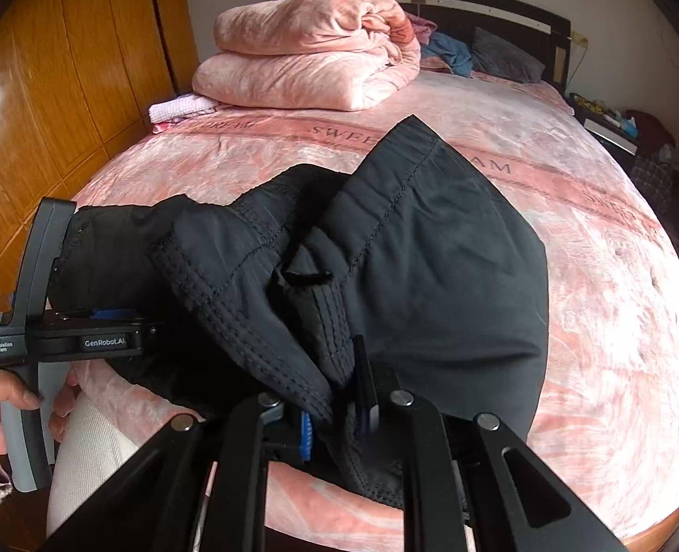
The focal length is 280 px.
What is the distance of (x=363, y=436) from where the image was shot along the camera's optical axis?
0.072 metres

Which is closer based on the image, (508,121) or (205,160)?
(205,160)

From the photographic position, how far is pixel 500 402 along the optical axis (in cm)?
12.0

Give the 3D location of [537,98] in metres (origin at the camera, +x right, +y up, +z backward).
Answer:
(0.870, 0.770, -0.810)

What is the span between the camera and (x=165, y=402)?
0.180 m

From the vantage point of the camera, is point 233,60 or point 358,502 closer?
point 358,502

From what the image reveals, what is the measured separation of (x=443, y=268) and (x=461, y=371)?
5.9 centimetres

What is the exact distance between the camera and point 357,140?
461mm

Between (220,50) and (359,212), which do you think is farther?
(220,50)

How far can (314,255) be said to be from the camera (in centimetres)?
13.7

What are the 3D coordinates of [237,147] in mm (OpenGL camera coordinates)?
(-199, 253, -486)

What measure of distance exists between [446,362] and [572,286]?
233mm

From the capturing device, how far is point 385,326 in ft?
0.462

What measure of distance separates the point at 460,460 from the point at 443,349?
0.075 m

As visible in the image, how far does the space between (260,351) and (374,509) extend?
13.6 centimetres

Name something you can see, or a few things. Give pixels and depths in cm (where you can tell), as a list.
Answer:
- folded pink quilt (310, 53): 52.5 cm
- black pants (448, 260): 15.7 cm
- pink bedspread (609, 297)

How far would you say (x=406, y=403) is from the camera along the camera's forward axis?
0.244 feet

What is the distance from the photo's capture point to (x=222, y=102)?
70.1 centimetres
